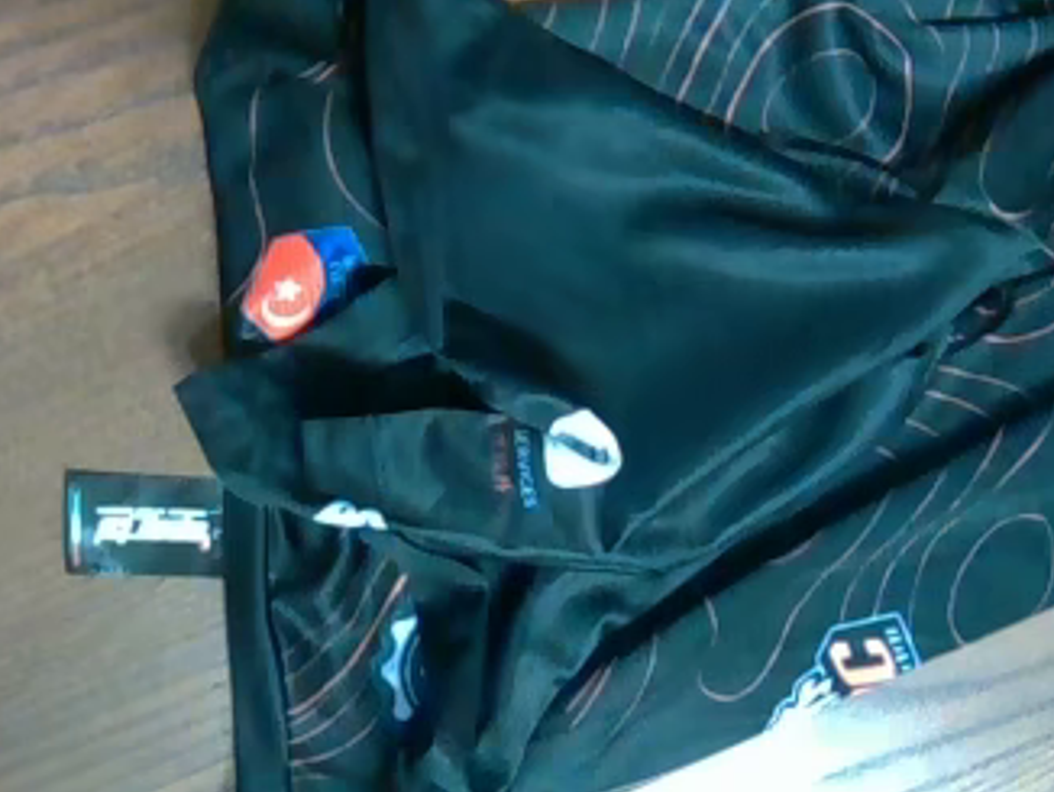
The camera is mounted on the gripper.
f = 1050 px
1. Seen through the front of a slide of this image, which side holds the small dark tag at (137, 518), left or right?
left
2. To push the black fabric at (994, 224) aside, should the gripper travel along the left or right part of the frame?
right
